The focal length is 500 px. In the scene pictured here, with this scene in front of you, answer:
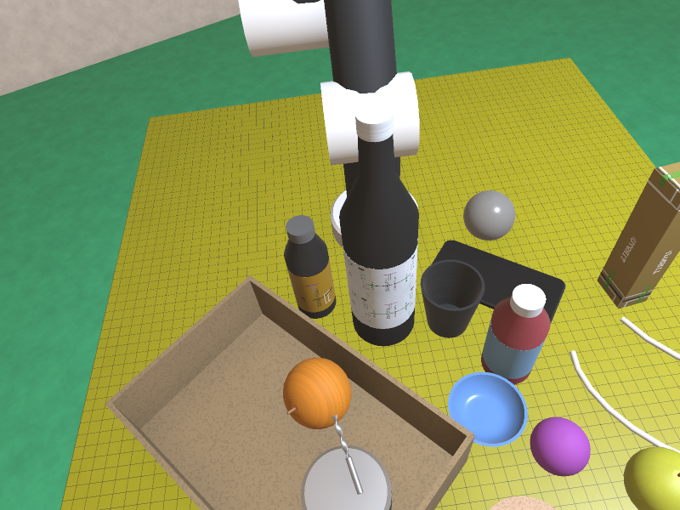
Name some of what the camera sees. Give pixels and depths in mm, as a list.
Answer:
- bottle (379, 235): 450 mm

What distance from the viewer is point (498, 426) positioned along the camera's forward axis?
20.56 inches

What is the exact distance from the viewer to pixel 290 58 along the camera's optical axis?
267.0cm

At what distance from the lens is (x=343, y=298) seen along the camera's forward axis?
64.7 centimetres

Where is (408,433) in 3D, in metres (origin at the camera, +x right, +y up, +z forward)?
(0.072, -0.188, 0.527)

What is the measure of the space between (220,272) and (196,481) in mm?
275

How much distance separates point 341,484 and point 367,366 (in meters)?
0.11

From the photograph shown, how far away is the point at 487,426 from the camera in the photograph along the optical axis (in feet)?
1.72

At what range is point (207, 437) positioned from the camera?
1.785 ft

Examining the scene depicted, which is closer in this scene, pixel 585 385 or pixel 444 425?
pixel 444 425

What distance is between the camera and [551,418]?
0.48m

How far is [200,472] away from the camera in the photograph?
0.52 m

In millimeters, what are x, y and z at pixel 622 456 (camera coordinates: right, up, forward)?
(280, -200, 497)

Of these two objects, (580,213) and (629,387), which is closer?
(629,387)

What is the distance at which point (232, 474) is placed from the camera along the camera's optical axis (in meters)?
0.52

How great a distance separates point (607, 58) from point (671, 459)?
2.47 meters

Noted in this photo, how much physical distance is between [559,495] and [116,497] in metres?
0.44

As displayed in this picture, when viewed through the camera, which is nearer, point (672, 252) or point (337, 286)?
point (672, 252)
